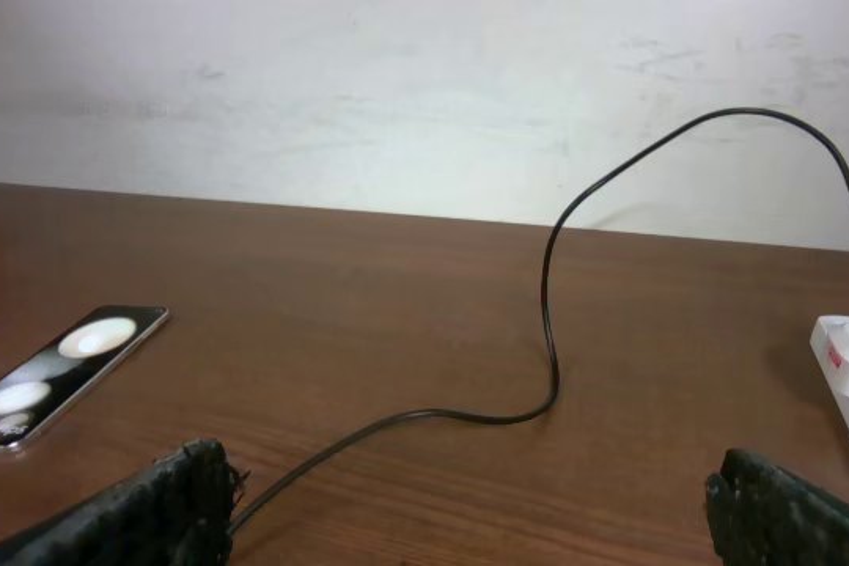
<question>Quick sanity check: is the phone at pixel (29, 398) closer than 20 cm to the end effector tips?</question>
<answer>No</answer>
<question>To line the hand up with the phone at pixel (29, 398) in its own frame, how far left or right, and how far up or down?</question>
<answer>32.3 cm to the left, then 15.6 cm down</answer>
